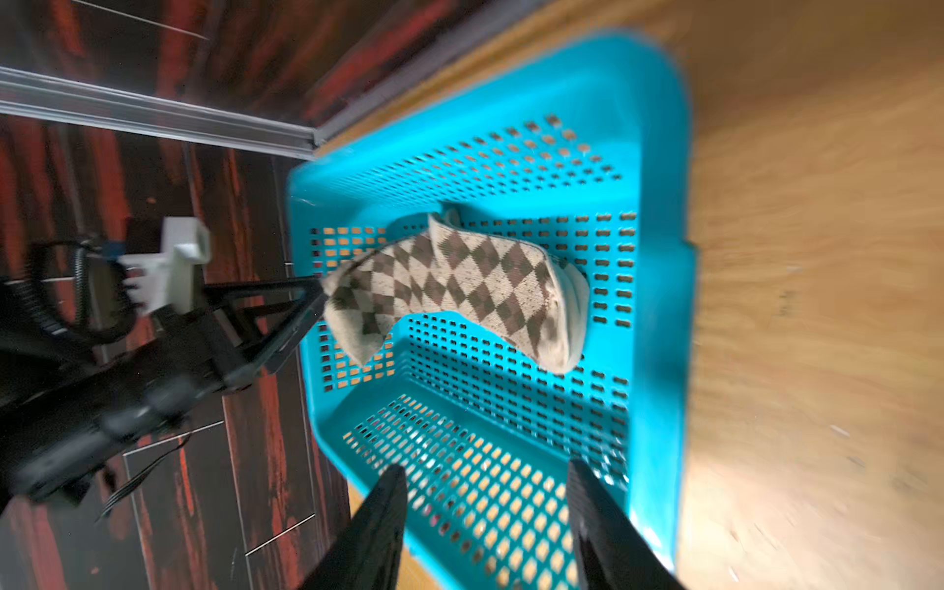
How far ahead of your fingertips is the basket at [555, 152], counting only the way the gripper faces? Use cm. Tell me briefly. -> 11.6 centimeters in the pointing direction.
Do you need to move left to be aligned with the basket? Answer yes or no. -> no
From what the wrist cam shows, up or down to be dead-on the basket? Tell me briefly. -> Up, as the camera sees it.
